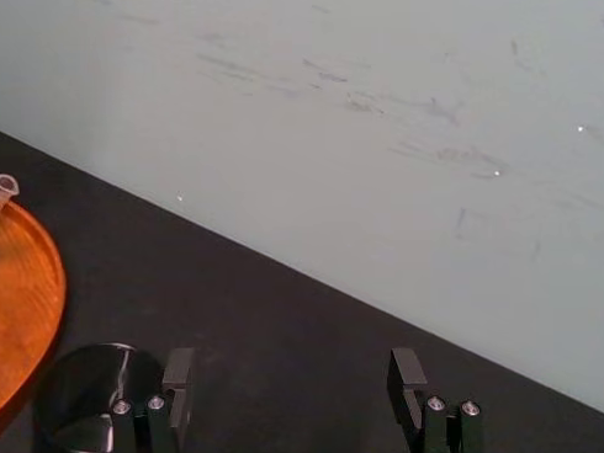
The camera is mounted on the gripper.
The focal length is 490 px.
The vector from the surface at (528, 358) to the surface at (441, 243) has a length of 5.1in.
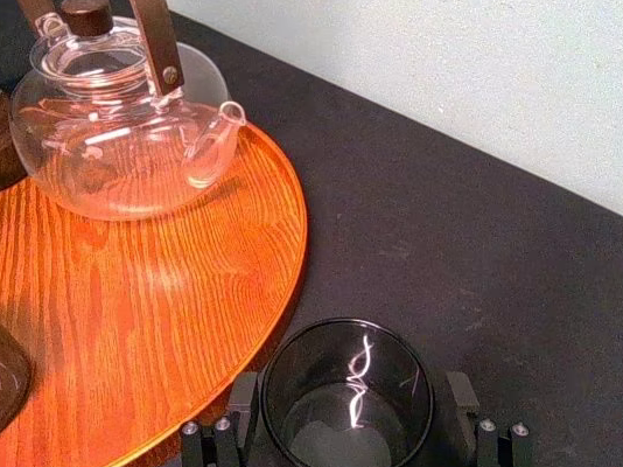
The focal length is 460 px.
The vector from the surface at (98, 395) to the round orange-brown wooden tray seen at (135, 313) has a length of 2.0in.
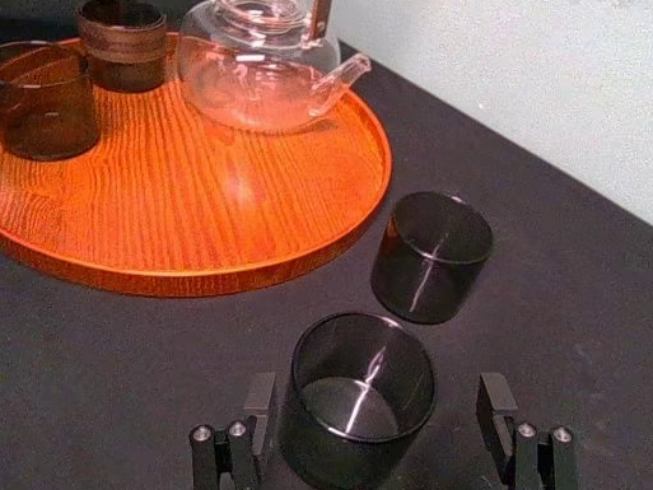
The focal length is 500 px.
The vector from the surface at (457, 355) to the round orange-brown tray seen at (205, 218) has a length of 7.5in.
